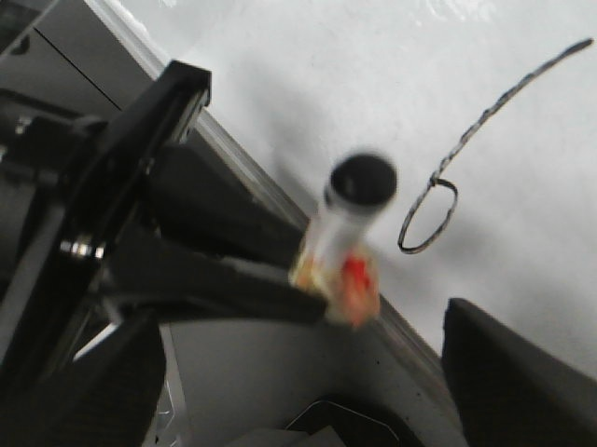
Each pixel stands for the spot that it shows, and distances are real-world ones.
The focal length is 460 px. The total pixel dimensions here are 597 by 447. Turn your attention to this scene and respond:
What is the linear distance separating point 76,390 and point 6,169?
0.276 ft

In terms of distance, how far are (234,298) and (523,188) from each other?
0.11 m

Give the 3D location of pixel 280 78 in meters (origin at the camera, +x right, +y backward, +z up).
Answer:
(-0.013, -0.268, 0.079)

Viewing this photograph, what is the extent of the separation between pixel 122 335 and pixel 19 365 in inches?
2.30

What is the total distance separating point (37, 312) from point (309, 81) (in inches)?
6.80

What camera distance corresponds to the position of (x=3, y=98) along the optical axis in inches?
5.99

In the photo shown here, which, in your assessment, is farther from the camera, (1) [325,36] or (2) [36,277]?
(1) [325,36]

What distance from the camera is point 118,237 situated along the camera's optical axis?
14.8 centimetres

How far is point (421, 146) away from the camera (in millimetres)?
199

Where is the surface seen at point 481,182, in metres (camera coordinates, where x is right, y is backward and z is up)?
(0.071, -0.180, 0.012)

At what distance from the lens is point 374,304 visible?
154mm

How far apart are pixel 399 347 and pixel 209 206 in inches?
4.94

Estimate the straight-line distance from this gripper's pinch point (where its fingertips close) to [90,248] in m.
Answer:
0.07

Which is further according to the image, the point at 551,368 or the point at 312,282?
the point at 312,282

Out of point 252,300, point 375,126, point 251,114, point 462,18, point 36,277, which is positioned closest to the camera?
point 36,277

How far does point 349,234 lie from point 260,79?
188 mm

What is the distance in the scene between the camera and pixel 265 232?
0.541ft

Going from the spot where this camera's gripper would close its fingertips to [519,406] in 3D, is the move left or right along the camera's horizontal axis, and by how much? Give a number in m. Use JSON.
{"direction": "right", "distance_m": 0.034}

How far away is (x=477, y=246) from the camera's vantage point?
0.613 feet

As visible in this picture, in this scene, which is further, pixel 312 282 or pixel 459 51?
pixel 459 51

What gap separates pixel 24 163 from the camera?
133 mm

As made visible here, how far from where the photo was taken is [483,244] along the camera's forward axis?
18.5 cm

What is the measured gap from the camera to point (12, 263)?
5.28 inches

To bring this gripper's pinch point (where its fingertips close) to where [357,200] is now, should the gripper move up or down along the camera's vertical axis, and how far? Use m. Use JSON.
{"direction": "up", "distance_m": 0.035}

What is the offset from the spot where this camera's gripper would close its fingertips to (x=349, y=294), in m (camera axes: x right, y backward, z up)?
(0.015, -0.034, 0.005)

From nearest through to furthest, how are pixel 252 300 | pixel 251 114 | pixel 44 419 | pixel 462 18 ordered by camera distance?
pixel 44 419, pixel 252 300, pixel 462 18, pixel 251 114

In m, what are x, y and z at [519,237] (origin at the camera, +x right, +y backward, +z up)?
(0.081, -0.173, -0.009)
